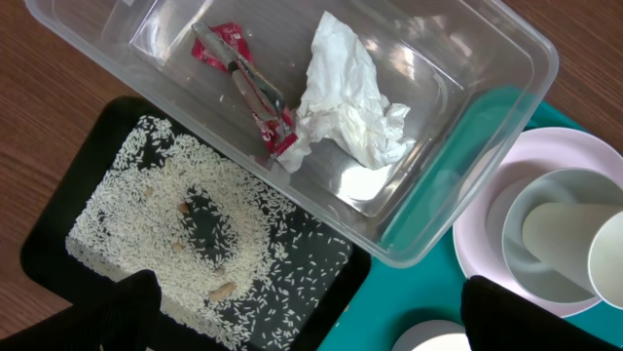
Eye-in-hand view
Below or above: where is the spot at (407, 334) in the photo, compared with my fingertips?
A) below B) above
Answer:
A) below
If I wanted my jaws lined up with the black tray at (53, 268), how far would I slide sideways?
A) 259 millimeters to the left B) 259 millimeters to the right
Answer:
A) 259 millimeters to the left
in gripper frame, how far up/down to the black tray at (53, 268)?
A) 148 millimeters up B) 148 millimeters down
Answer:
B) 148 millimeters down
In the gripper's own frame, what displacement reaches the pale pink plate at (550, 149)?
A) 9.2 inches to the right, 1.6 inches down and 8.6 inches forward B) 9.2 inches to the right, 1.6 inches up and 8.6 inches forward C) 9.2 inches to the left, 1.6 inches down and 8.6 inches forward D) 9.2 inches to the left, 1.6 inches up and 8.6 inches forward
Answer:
A) 9.2 inches to the right, 1.6 inches down and 8.6 inches forward
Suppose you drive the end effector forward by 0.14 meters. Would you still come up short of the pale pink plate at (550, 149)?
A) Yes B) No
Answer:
A) Yes
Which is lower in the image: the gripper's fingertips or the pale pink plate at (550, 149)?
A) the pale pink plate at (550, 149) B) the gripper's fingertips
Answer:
B) the gripper's fingertips
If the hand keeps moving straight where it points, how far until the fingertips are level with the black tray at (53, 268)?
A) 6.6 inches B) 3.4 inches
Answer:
A) 6.6 inches
